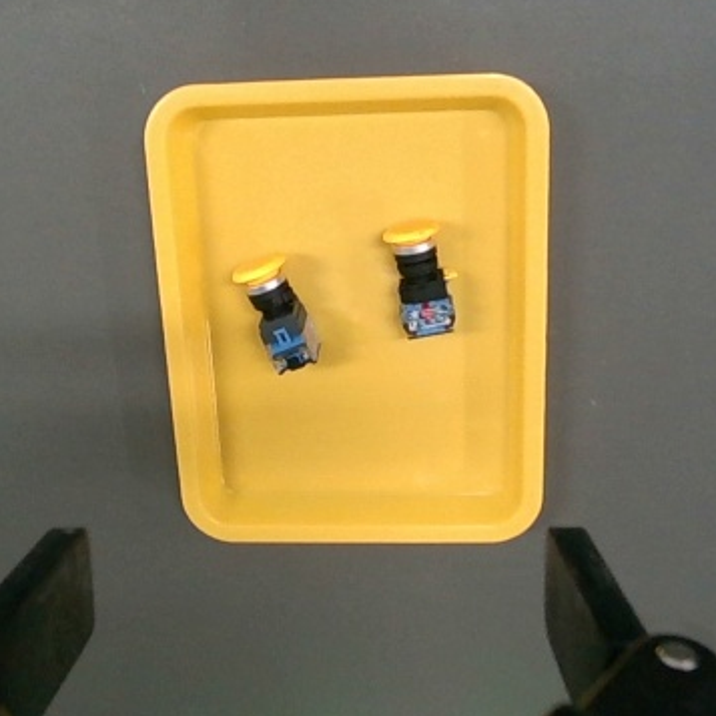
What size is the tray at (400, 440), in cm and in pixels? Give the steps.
Actual span ≈ 33.4 cm
Edge pixels: (346, 79), (346, 540)
Span in the image = 540 - 79 = 461 px
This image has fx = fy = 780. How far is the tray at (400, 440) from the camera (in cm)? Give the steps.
Distance = focal length × actual span / span in the image = 780 × 33.4 / 461 = 56.5 cm
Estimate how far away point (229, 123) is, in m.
0.536
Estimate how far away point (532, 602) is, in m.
0.612
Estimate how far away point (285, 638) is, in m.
0.637
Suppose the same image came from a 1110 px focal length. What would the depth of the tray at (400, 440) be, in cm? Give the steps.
Distance = focal length × actual span / span in the image = 1110 × 33.4 / 461 = 80.4 cm
